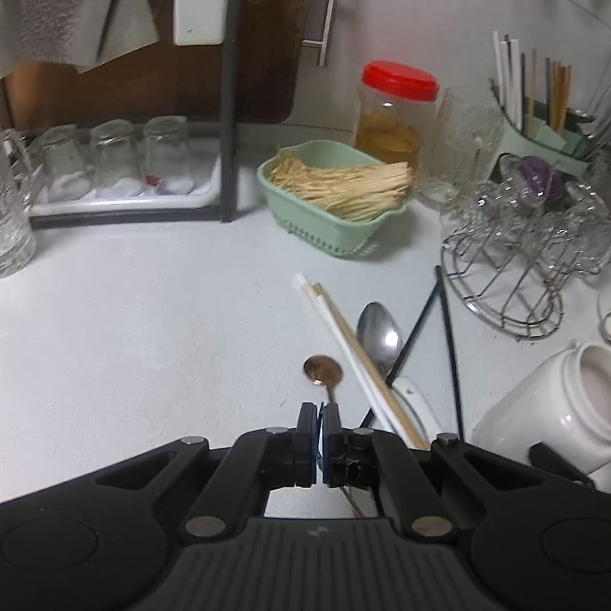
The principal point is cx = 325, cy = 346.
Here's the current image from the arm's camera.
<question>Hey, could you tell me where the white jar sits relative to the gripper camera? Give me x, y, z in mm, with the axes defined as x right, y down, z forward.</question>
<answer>(147, 47, 185)</answer>
